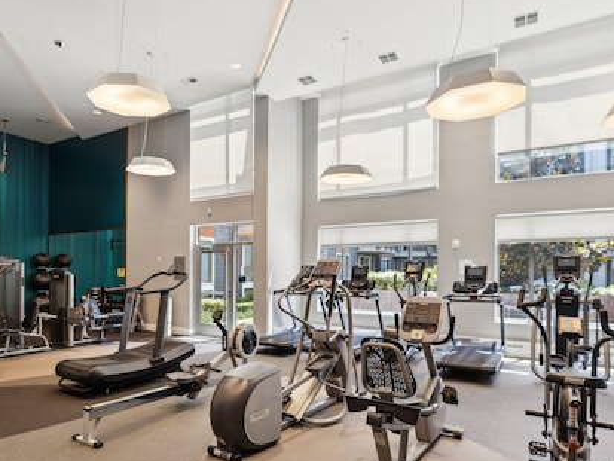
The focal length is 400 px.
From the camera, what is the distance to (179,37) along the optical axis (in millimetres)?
6870

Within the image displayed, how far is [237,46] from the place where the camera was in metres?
7.26

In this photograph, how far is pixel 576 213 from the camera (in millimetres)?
7106

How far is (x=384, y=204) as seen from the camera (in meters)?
8.69

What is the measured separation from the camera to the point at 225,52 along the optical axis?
24.3 ft

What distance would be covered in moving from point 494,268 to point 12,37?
915 centimetres

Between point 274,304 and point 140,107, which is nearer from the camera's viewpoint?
point 140,107

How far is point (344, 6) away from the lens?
600cm

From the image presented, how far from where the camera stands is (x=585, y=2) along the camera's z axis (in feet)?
20.3

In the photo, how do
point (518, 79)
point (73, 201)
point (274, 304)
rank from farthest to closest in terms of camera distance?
point (73, 201) > point (274, 304) > point (518, 79)

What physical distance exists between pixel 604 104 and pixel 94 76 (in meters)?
9.23

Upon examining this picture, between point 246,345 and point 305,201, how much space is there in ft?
18.0

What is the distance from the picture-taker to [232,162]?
30.4 ft

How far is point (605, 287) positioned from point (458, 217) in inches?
103

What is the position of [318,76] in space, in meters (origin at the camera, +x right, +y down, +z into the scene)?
(0.20, -2.97, 8.18)

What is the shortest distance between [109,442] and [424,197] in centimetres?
687

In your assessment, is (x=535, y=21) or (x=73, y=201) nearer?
(x=535, y=21)

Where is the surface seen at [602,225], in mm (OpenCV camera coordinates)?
(4846, -49, 6955)

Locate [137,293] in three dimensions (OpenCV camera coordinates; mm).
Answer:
(-2065, 776, 4721)

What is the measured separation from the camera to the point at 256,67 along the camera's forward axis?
320 inches

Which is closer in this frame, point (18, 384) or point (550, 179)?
point (18, 384)

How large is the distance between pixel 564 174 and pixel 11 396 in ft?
28.8

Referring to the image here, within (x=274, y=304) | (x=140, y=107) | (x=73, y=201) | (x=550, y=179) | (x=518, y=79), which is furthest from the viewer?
(x=73, y=201)
